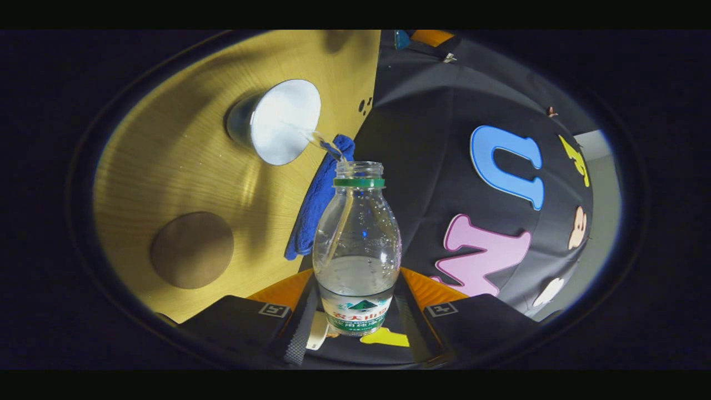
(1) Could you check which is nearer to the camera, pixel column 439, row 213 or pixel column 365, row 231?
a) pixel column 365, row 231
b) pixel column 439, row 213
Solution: a) pixel column 365, row 231
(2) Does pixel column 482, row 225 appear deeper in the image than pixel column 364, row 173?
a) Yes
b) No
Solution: a) Yes
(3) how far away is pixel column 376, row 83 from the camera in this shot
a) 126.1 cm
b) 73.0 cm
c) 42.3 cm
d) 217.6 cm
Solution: c) 42.3 cm
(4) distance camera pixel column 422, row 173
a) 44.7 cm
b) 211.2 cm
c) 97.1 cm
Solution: a) 44.7 cm
